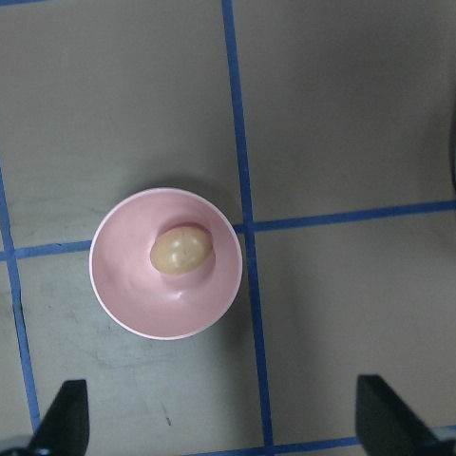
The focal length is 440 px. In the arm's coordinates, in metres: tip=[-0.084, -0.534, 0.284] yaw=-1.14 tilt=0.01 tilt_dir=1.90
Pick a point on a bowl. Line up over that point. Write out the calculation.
Bowl: pixel (161, 306)
Going straight down, the gripper lands at: (199, 262)
Gap right in the image ≈ -0.037 m
Gap up in the image ≈ -0.046 m
Image right, in the arm's axes = (cos(yaw), sin(yaw)) = (cos(-1.14), sin(-1.14)) = (0.418, -0.909)
Image up, in the arm's axes = (-sin(yaw), cos(yaw)) = (0.909, 0.418)
Move = gap right * image right + gap up * image up = -0.037 * (0.418, -0.909) + (-0.046) * (0.909, 0.418) = (-0.057, 0.014) m
Target = tip + move = (-0.084, -0.534) + (-0.057, 0.014) = (-0.141, -0.520) m
Distance to move = sqrt((-0.057)^2 + 0.014^2) = 0.059 m
Already lined up (within 0.02 m)? 0.059 >= 0.02, so no
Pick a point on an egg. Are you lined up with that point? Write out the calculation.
Egg: pixel (180, 249)
Going straight down, the gripper lands at: (199, 262)
Gap right in the image ≈ -0.017 m
Gap up in the image ≈ 0.013 m
Image right, in the arm's axes = (cos(yaw), sin(yaw)) = (cos(-1.14), sin(-1.14)) = (0.418, -0.909)
Image up, in the arm's axes = (-sin(yaw), cos(yaw)) = (0.909, 0.418)
Move = gap right * image right + gap up * image up = -0.017 * (0.418, -0.909) + 0.013 * (0.909, 0.418) = (0.005, 0.021) m
Target = tip + move = (-0.084, -0.534) + (0.005, 0.021) = (-0.079, -0.513) m
Distance to move = sqrt(0.005^2 + 0.021^2) = 0.022 m
Lined up (within 0.02 m)? 0.022 >= 0.02, so no
